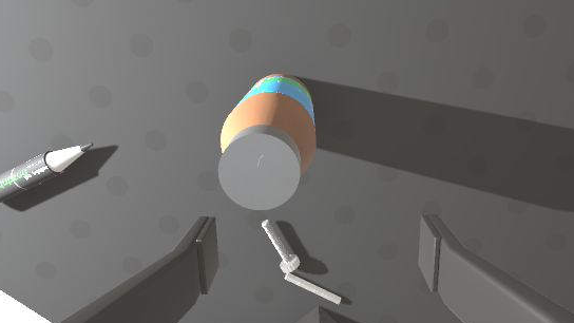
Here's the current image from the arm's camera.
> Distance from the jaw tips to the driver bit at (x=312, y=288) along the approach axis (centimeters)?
11.4 cm
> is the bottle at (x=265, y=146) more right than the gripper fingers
No
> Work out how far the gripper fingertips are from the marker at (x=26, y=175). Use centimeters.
21.2 cm
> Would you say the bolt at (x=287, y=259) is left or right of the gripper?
Left
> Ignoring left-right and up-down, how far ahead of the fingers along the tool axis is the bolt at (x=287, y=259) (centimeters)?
10.9 cm
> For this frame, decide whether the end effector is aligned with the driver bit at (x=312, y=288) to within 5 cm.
No
